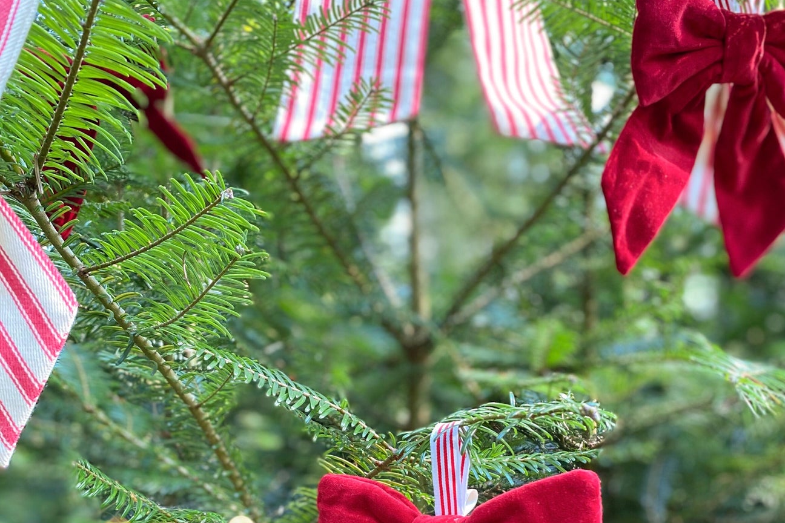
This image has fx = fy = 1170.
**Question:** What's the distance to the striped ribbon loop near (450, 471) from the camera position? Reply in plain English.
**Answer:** Close to 52.9 cm.

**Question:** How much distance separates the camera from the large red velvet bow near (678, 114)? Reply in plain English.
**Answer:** Looks like 58.5 cm.

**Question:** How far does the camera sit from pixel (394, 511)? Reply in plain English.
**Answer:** I'd say 52.7 cm.

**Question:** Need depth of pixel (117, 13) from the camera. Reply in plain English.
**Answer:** I'd estimate 48.5 cm.

